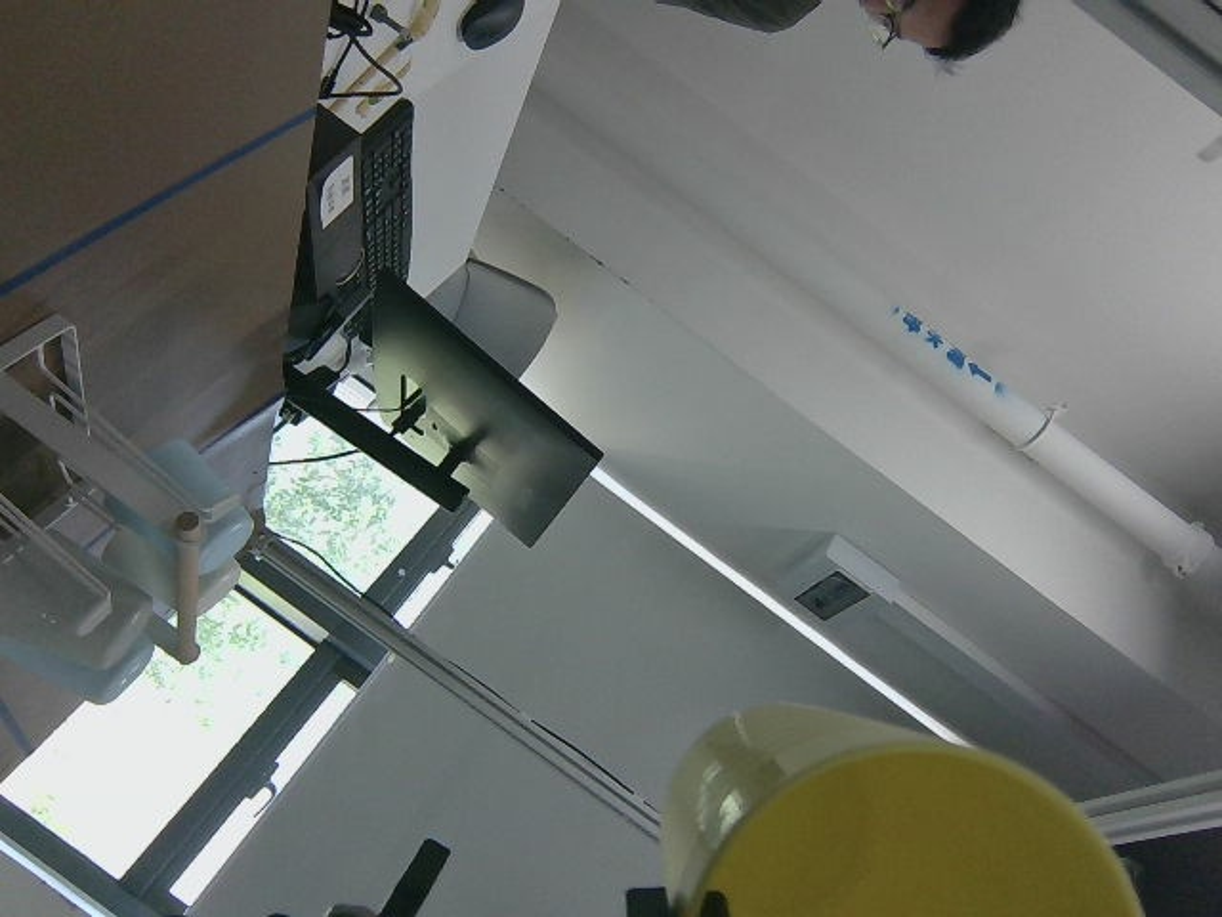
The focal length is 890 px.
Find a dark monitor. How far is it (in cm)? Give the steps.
Pixel: (482, 425)
Opposite edges: (371, 334), (565, 500)
Apparent size = √((565 - 371)² + (500 - 334)²) = 255 px
Real size ≈ 31.6 cm
Depth = focal length × real size / apparent size = 890 × 31.6 / 255 = 110.3 cm
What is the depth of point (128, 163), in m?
0.551
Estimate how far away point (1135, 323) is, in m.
2.480
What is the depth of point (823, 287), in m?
2.457
